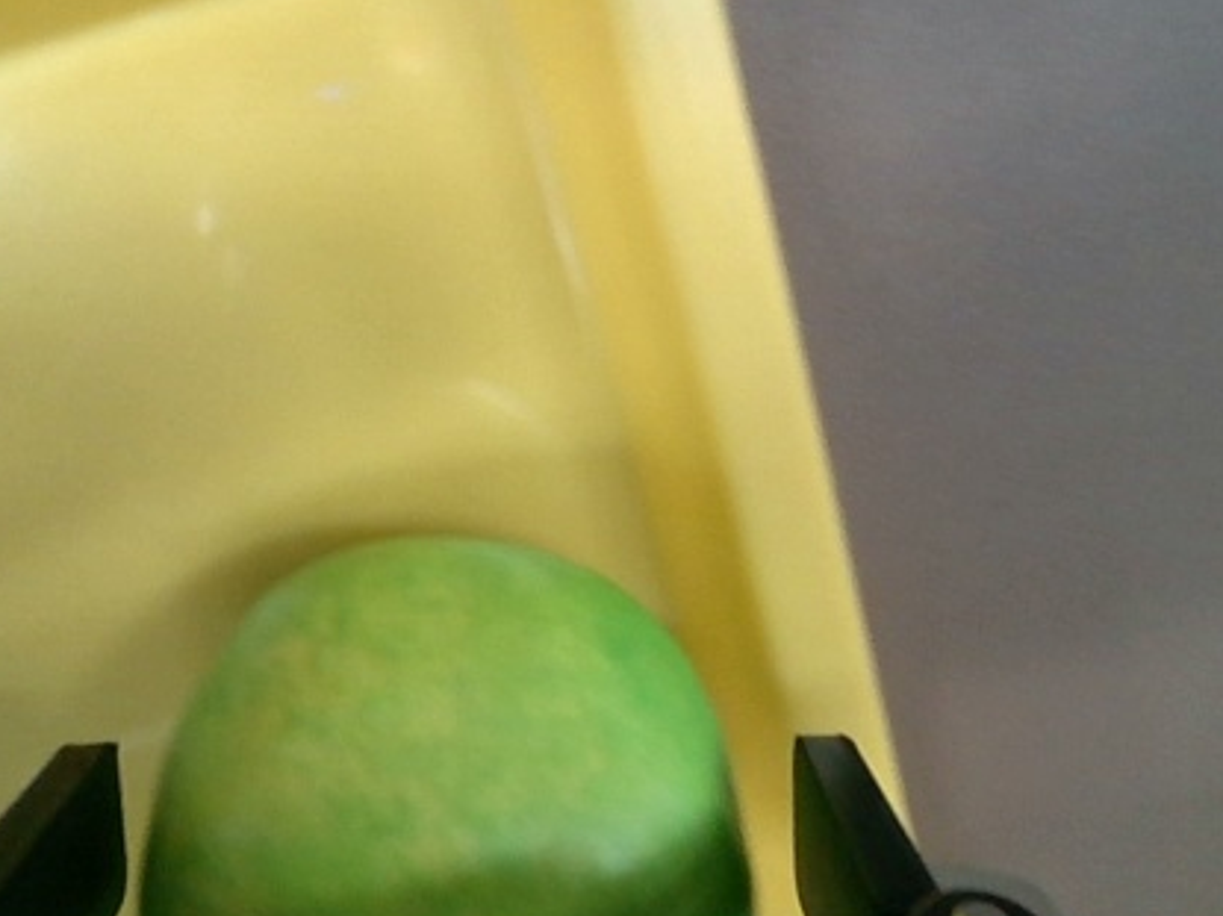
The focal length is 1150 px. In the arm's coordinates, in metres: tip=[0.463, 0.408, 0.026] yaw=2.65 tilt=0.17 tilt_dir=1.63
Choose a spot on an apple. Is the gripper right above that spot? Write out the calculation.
Apple: at (446, 793)
Going straight down, the gripper lands at: (459, 761)
Gap right in the image: about -0.002 m
Gap up in the image: about 0.023 m (as if seen from straight overhead; perspective puts the point's pixel below the landing spot)
Image right, in the arm's axes = (cos(yaw), sin(yaw)) = (cos(2.65), sin(2.65)) = (-0.882, 0.472)
Image up, in the arm's axes = (-sin(yaw), cos(yaw)) = (-0.472, -0.882)
Move = gap right * image right + gap up * image up = -0.002 * (-0.882, 0.472) + 0.023 * (-0.472, -0.882) = (-0.009, -0.021) m
Goal = tip + move = (0.463, 0.408) + (-0.009, -0.021) = (0.454, 0.387) m
Distance to move = sqrt((-0.009)^2 + (-0.021)^2) = 0.023 m
Lined up (within 0.02 m)? 0.023 >= 0.02, so no
